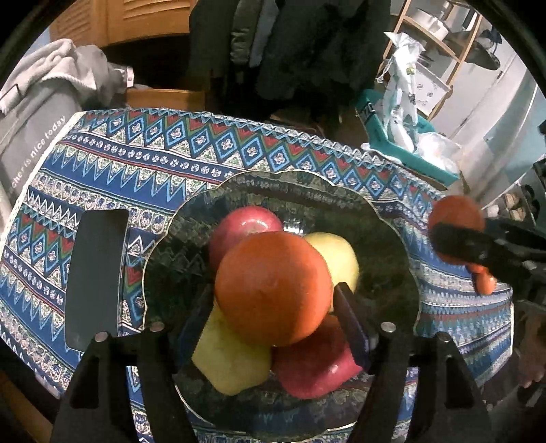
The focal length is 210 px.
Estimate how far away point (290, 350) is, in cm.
12.7
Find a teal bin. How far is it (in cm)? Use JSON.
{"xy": [379, 142], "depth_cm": 40.4}
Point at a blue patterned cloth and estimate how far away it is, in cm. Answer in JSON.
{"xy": [139, 160], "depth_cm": 21.9}
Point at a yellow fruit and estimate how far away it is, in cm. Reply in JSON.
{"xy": [234, 365], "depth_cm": 11.2}
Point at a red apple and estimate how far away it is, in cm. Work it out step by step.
Position in the image: (247, 220)
Opposite edges: (209, 251), (271, 212)
Apparent span = sqrt((271 - 209)^2 + (251 - 212)^2) = 73 px
Real span: about 6.0 cm
Distance from the camera = focal length * real span / apparent span = 210 * 6.0 / 73 = 17.3 cm
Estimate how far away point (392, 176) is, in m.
0.268
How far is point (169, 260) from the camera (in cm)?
17.3
